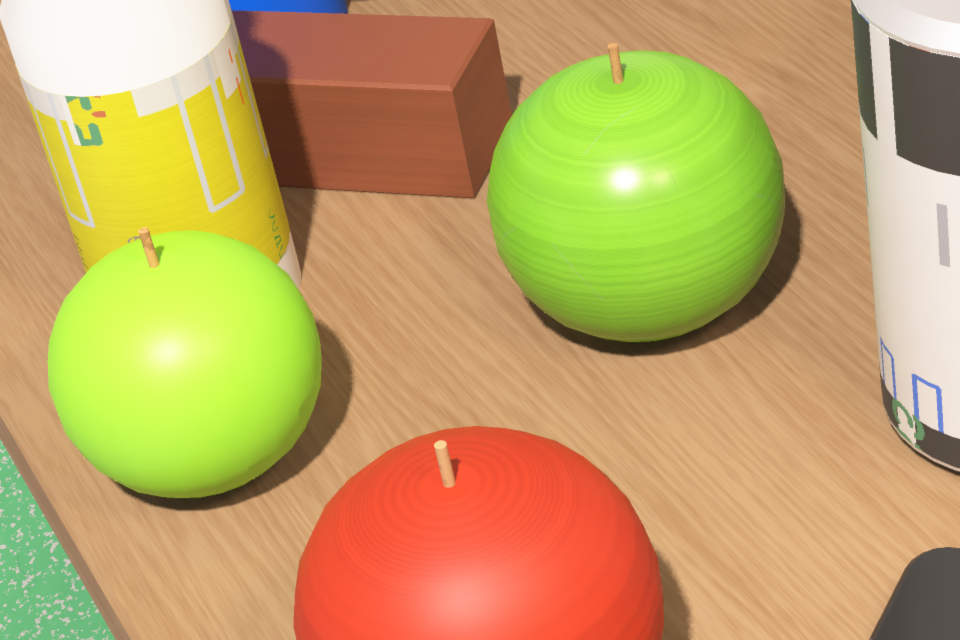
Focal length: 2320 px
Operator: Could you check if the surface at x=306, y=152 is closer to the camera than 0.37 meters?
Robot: no
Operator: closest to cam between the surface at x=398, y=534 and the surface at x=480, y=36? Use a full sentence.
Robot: Of the two, the surface at x=398, y=534 and the surface at x=480, y=36, the one nearest the camera is the surface at x=398, y=534.
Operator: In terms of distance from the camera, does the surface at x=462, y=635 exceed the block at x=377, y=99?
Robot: no
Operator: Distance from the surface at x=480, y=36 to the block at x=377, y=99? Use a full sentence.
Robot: The distance separating the block at x=377, y=99 and the surface at x=480, y=36 is roughly 0.035 meters.
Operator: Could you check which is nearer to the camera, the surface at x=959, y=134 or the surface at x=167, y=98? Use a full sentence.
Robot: Comparing the surface at x=959, y=134 with the surface at x=167, y=98, the nearer to the camera is the surface at x=959, y=134.
